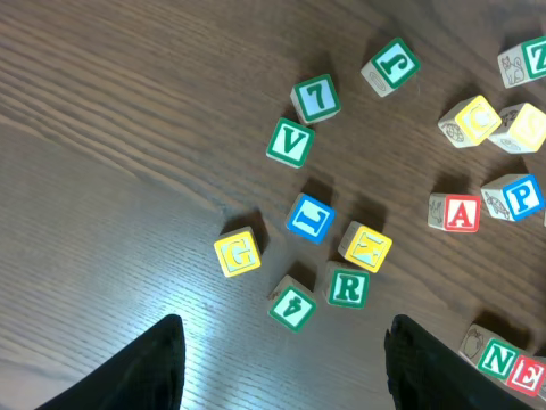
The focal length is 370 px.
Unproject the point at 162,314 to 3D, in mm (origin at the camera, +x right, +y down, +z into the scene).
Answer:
(-97, 96, 324)

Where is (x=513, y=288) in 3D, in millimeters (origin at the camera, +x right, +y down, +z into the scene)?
(221, 77, 331)

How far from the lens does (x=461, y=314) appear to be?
332 millimetres

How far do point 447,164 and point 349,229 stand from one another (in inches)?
4.17

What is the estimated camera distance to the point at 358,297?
29.6 centimetres

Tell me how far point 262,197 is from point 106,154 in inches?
5.33

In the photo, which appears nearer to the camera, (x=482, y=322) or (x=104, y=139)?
(x=104, y=139)

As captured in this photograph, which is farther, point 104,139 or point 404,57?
point 104,139

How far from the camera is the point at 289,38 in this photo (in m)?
0.31

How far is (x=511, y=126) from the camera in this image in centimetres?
29.0

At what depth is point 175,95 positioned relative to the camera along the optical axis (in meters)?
0.31

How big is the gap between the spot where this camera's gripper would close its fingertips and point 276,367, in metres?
0.26

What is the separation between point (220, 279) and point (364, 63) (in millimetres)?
223

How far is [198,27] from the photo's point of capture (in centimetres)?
30.6

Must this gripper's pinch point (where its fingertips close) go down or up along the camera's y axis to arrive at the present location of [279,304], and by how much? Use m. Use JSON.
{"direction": "down", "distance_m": 0.046}

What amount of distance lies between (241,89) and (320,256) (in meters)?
0.16

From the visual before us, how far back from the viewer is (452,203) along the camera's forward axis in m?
0.29

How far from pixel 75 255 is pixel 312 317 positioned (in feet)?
0.69

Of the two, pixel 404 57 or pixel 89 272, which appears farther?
pixel 89 272

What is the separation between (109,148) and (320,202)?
7.21 inches

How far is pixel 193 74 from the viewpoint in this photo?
30.9 cm

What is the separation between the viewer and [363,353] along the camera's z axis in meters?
0.33

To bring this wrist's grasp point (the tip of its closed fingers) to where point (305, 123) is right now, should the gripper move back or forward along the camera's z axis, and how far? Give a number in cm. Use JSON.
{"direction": "forward", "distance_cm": 20.8}

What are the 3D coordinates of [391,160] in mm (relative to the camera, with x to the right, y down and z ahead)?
(104, -39, 319)

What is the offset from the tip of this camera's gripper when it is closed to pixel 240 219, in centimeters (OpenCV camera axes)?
(-2.9, -2.2, 22.4)
